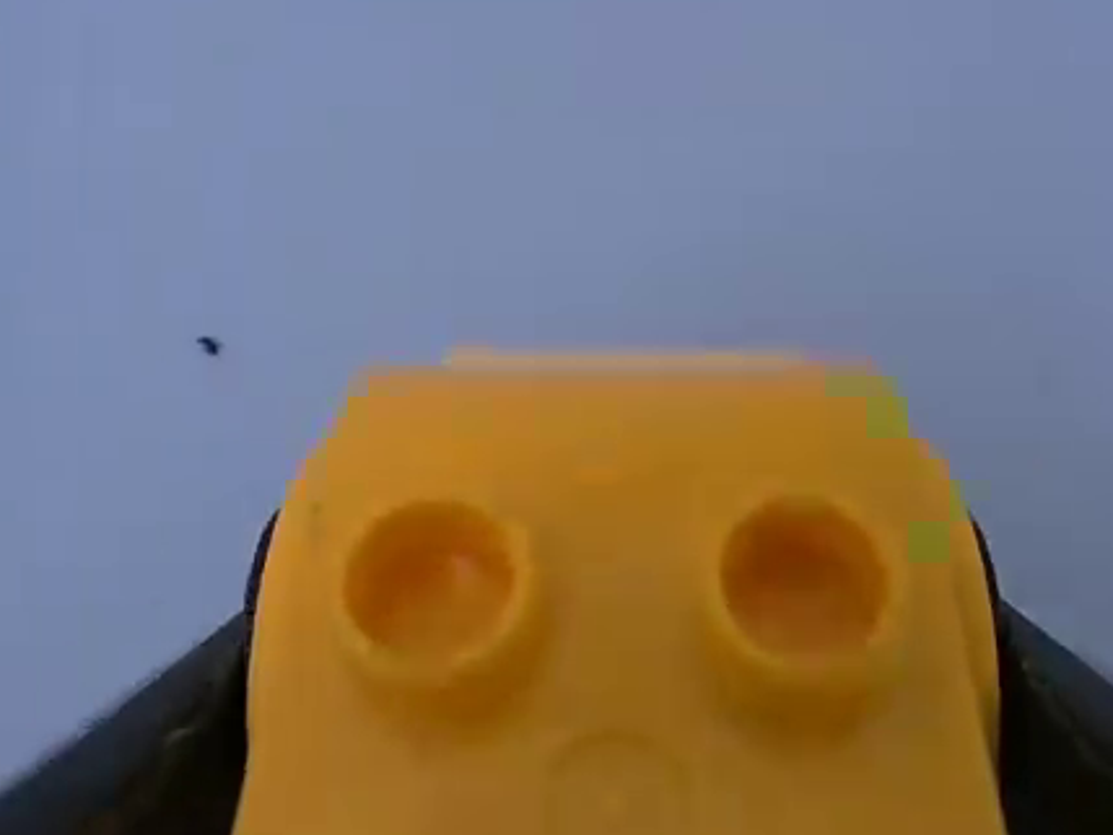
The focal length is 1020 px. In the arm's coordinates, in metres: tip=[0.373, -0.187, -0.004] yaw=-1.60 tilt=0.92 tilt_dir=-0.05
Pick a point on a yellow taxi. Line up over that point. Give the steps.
Yellow taxi: pixel (621, 779)
Where the gripper would land: (628, 657)
Gap right in the image ≈ -0.001 m
Gap up in the image ≈ -0.010 m
Image right, in the arm's axes = (cos(yaw), sin(yaw)) = (cos(-1.60), sin(-1.60)) = (-0.029, -1.000)
Image up, in the arm's axes = (-sin(yaw), cos(yaw)) = (1.000, -0.029)
Move = gap right * image right + gap up * image up = -0.001 * (-0.029, -1.000) + (-0.010) * (1.000, -0.029) = (-0.010, 0.001) m
New position = tip + move = (0.373, -0.187) + (-0.010, 0.001) = (0.363, -0.186) m
Length of the move = sqrt((-0.010)^2 + 0.001^2) = 0.010 m
Lined up before the move (within 0.02 m)? 0.010 < 0.02, so yes
